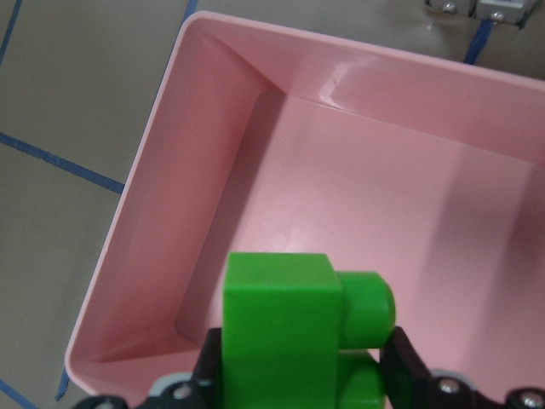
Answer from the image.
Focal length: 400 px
**Question:** How much left-right adjustment before the fingers are lined up with the pink box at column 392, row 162?
**Answer:** right: 2.9 inches

**Question:** 10 inches forward along the gripper axis — would that still leave it short of the pink box? (Y/N)
**Answer:** N

